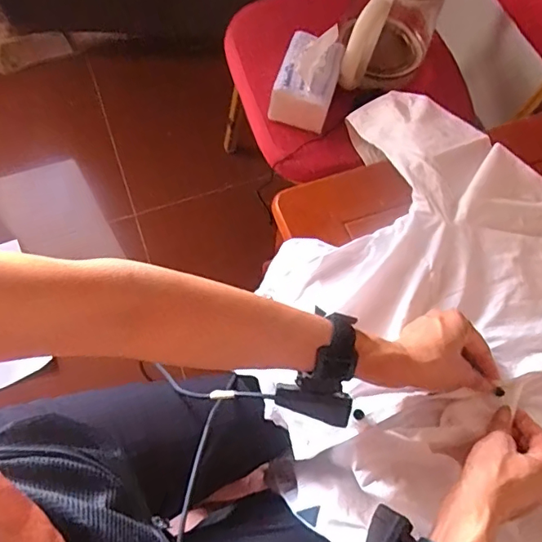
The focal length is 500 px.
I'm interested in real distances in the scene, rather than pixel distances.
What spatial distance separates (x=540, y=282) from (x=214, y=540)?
1.517 feet

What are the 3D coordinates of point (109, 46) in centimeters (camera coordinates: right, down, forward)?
(-45.7, -63.5, 140.6)

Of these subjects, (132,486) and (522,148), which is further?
(522,148)

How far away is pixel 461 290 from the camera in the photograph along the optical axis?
55.3cm

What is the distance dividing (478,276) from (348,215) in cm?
16.4

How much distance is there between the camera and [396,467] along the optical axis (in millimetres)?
478

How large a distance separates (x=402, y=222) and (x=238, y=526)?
1.291 ft

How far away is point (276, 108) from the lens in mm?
793

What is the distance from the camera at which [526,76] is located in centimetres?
121.5

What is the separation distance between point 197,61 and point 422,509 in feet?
4.617

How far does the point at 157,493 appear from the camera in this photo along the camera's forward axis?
0.509 m

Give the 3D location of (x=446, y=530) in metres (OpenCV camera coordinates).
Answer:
(0.136, 0.202, 0.386)

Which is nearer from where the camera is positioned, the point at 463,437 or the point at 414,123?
the point at 463,437

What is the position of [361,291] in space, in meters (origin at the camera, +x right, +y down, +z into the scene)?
(0.098, 0.023, 0.537)

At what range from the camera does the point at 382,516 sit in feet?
1.387

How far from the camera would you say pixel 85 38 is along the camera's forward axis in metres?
1.374

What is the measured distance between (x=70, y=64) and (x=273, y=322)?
133.4 cm

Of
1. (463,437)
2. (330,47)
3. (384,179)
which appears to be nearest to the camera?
(463,437)

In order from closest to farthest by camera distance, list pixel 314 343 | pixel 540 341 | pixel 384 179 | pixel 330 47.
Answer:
pixel 314 343 < pixel 540 341 < pixel 384 179 < pixel 330 47

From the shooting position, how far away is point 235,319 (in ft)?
1.263

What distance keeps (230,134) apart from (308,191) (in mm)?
711

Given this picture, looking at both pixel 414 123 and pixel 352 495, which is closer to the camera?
pixel 352 495

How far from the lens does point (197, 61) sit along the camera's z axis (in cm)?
151.2
